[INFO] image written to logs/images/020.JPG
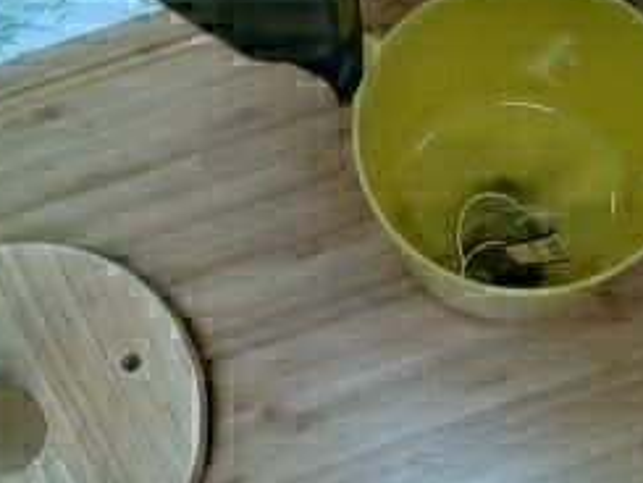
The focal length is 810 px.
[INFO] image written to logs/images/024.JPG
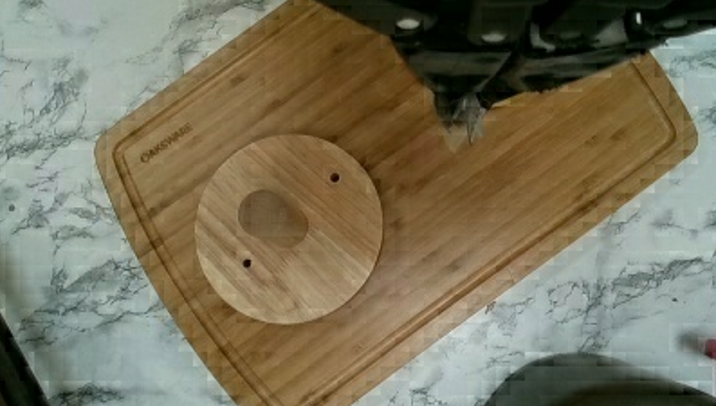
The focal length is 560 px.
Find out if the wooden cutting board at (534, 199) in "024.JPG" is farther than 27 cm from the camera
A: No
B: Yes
B: Yes
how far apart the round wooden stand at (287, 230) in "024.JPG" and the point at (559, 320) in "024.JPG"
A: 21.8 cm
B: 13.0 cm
A: 21.8 cm
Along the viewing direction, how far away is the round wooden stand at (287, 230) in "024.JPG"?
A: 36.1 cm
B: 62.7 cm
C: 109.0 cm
A: 36.1 cm
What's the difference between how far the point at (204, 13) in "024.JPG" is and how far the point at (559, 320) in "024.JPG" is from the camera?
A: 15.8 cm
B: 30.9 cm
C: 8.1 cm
C: 8.1 cm
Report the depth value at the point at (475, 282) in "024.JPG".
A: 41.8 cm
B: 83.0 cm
A: 41.8 cm
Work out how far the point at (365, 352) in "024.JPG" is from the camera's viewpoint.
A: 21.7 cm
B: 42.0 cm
B: 42.0 cm
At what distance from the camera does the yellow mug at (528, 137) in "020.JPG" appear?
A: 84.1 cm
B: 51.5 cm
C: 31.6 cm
C: 31.6 cm
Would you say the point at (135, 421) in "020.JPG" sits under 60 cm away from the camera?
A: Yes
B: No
A: Yes
